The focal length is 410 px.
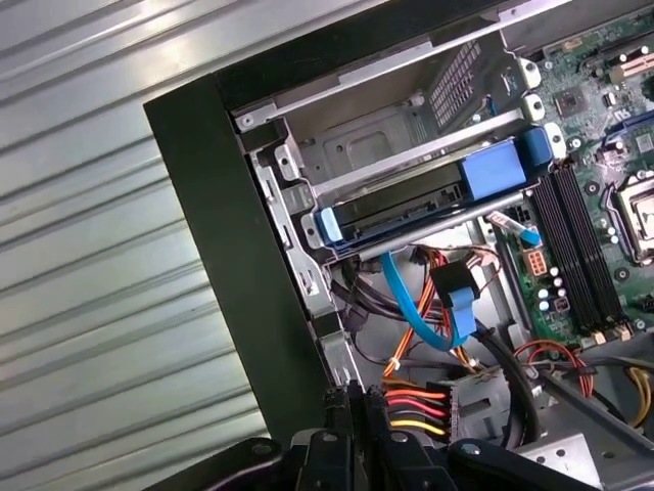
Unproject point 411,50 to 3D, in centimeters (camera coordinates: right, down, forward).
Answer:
(3.8, -9.1, 18.2)

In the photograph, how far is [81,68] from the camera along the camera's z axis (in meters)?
0.355

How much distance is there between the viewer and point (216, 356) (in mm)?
361

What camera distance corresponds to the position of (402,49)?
181 mm

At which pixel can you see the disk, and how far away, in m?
(403, 211), 0.200 m

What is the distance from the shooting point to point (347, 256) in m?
0.210

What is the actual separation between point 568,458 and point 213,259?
0.637ft

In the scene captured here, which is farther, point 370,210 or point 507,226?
point 507,226

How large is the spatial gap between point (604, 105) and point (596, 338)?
0.187m

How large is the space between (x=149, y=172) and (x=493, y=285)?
0.318 metres

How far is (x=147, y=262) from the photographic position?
36.2 centimetres

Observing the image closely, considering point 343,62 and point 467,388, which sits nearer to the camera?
point 343,62

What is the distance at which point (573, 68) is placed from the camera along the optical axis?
326 mm

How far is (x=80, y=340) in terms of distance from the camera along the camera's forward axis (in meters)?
0.366

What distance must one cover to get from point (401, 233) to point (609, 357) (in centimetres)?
24.7

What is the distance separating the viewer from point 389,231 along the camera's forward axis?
206mm

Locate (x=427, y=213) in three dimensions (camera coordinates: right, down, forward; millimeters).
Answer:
(50, -19, 201)

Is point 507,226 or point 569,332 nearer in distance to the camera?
point 507,226
